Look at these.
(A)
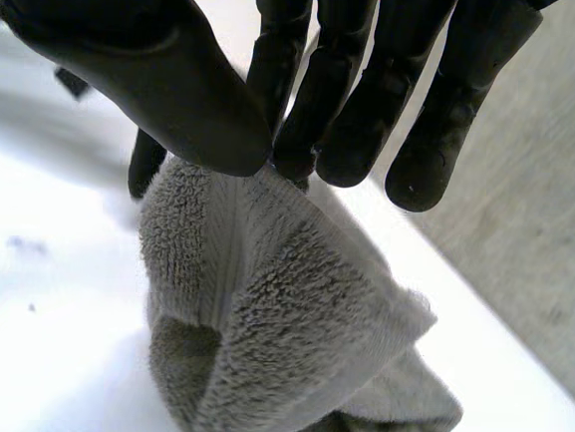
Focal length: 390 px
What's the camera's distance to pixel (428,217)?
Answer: 773 mm
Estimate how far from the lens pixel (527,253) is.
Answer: 654 mm
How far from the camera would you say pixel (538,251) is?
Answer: 643 mm
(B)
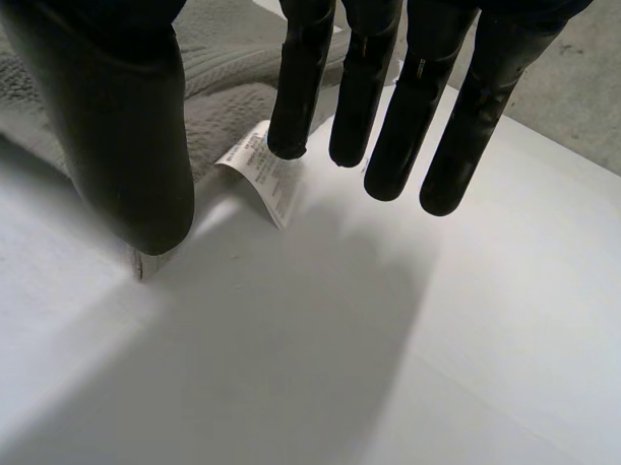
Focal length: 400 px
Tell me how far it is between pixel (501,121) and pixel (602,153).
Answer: 156 mm
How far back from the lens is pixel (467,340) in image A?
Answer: 573 mm
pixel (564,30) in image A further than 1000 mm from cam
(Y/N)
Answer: N
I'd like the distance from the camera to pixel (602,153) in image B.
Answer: 559 mm
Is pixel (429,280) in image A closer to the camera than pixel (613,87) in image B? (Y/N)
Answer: N
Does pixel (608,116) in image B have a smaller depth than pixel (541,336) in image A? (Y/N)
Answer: Y
